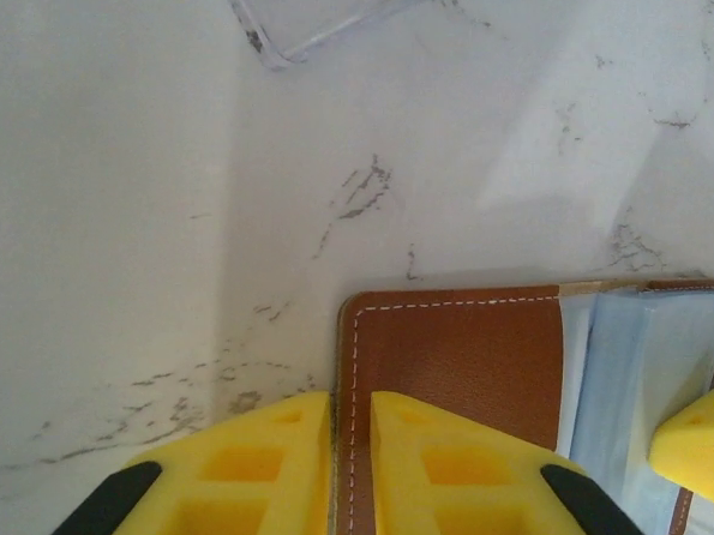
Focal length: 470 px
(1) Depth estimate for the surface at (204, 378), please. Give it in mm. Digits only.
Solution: 79
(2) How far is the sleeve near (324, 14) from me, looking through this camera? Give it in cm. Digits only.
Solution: 8
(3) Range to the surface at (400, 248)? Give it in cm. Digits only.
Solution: 9
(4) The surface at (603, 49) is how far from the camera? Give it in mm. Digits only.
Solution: 115
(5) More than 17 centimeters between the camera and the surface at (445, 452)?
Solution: nope
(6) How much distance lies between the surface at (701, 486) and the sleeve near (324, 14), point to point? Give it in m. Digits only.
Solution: 0.17
